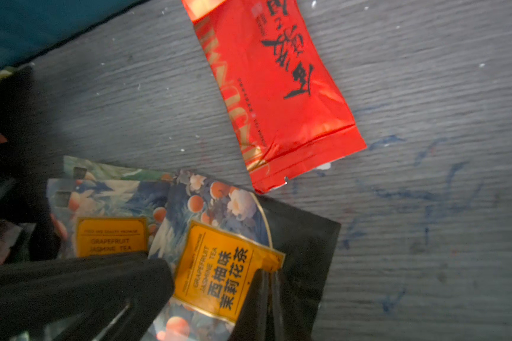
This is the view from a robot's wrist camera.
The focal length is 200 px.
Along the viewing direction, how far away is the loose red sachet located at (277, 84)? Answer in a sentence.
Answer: The range from the camera to the loose red sachet located at (277, 84) is 0.090 meters.
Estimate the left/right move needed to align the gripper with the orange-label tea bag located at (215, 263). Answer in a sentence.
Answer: Measured sideways from the fingers, the position of the orange-label tea bag located at (215, 263) is 0.028 meters left.
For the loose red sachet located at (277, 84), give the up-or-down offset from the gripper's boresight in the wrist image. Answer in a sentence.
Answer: In the eye-in-hand camera, the up/down gap between the gripper's aim and the loose red sachet located at (277, 84) is 0.078 meters up.
